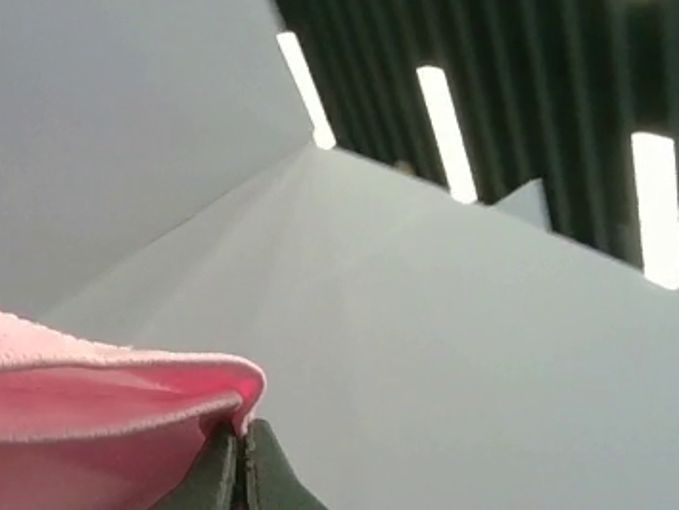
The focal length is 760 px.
How far from the camera would you say the point at (495, 466) is?
A) 24.9 centimeters B) 47.8 centimeters
Answer:
B
If you stretched a string from the point at (668, 163) straight to the point at (125, 369), how long would it be?
A) 280.5 centimeters B) 533.0 centimeters C) 1012.8 centimeters
Answer:
A
From the point at (374, 347), how far is the point at (125, 505)?
A) 48.2 centimeters B) 98.6 centimeters C) 23.5 centimeters D) 11.5 centimeters
Answer:
A
Order the point at (374, 347) and the point at (668, 163) by distance to the camera: which is closest?
A) the point at (374, 347) B) the point at (668, 163)
Answer:
A
the point at (125, 369) or the point at (25, 179) nearer to camera
A) the point at (125, 369) B) the point at (25, 179)
Answer:
A
Which is nearer to the camera, would you say: the point at (125, 505) or the point at (549, 313)?
A) the point at (125, 505) B) the point at (549, 313)
Answer:
A
What is the true 3D distance from the point at (495, 466) to the point at (25, 179)?
A) 25.5 centimeters B) 110.5 centimeters C) 53.1 centimeters
Answer:
C
